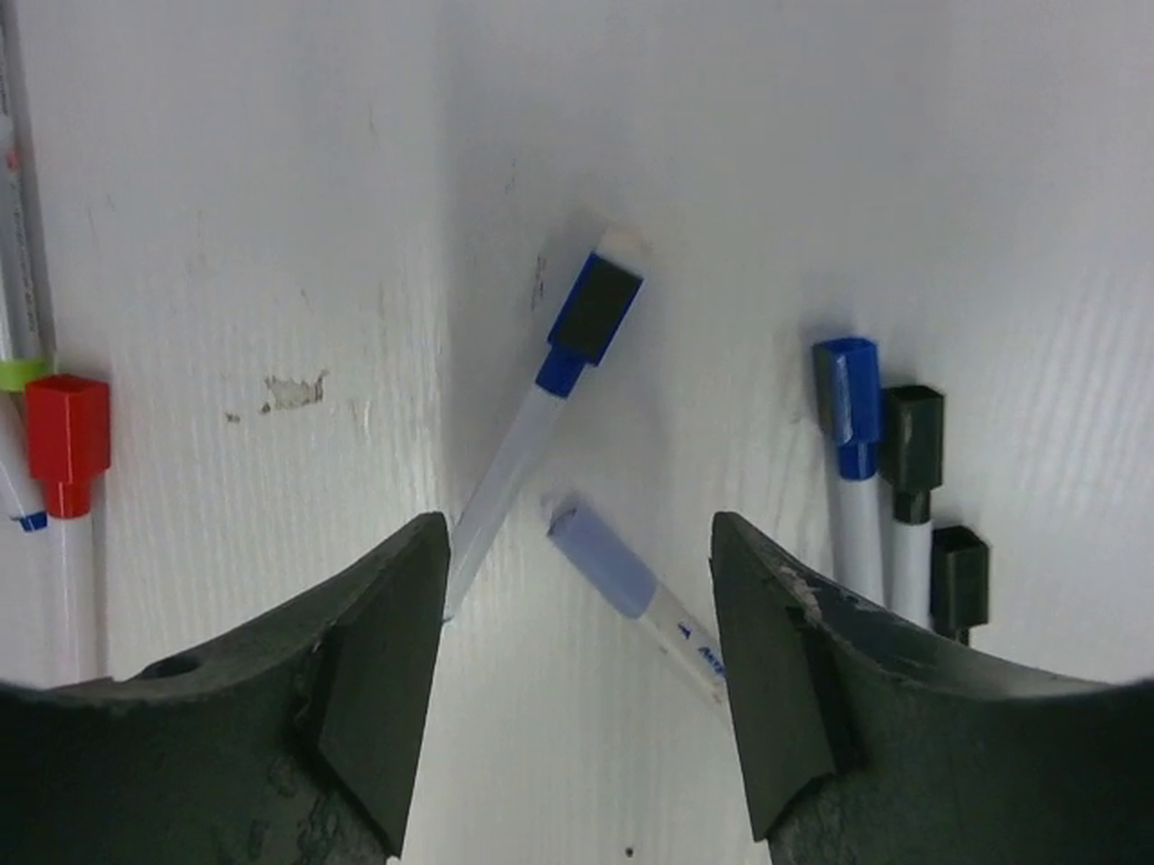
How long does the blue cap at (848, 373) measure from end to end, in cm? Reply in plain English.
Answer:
The length of the blue cap at (848, 373) is about 3.4 cm.
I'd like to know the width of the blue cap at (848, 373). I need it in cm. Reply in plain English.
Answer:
In reality, the blue cap at (848, 373) is 1.4 cm wide.
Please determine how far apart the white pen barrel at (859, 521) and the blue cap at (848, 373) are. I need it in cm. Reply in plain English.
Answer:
The direct distance between the white pen barrel at (859, 521) and the blue cap at (848, 373) works out to 4.0 cm.
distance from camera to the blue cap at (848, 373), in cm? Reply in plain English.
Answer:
The distance from the camera to the blue cap at (848, 373) comes out to 15.7 cm.
